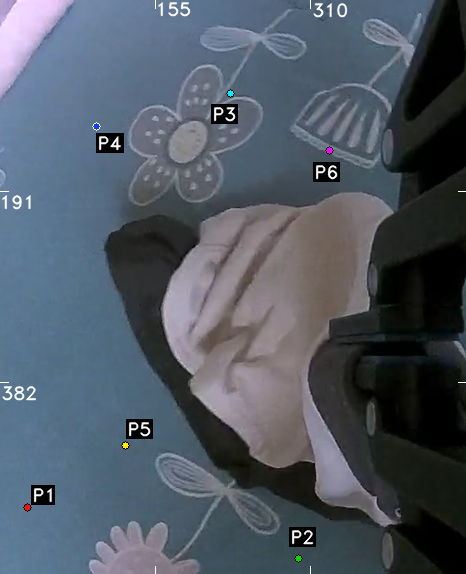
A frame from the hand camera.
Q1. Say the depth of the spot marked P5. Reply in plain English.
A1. From the lens, the spot marked P5 is about 58.0 centimeters away.

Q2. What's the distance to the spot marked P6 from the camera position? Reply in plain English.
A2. The distance from the camera to the spot marked P6 is 54.3 centimeters.

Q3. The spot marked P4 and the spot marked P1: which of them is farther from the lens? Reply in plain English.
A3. Between the spot marked P4 and the spot marked P1, the object deeper in the scene is the spot marked P4.

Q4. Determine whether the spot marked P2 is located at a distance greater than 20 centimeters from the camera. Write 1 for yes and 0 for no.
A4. 1

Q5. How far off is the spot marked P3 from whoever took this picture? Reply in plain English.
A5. The distance between the camera and the spot marked P3 comes out to 62.3 centimeters.

